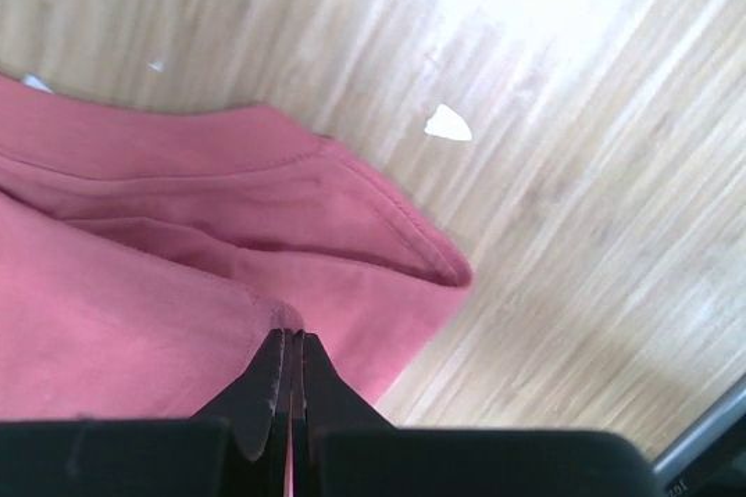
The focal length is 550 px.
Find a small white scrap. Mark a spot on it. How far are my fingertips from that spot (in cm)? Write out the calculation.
Where the fingertips would meet: pixel (293, 348), depth ≈ 14.9 cm
Small white scrap: pixel (445, 124), depth ≈ 16.7 cm
Ahead = object depth - fingertip depth = 16.7 - 14.9 = 1.8 cm
Right of the fingertips ≈ 4.6 cm
Down from the fingertips ≈ -6.7 cm
Total distance = √(ahead² + right² + down²) = √(1.8² + 4.6² + (-6.7)²) = 8.3 cm
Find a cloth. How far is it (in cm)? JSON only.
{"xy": [68, 258], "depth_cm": 18.8}
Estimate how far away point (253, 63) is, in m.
0.160
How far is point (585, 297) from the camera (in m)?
0.194
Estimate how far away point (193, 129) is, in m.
0.167
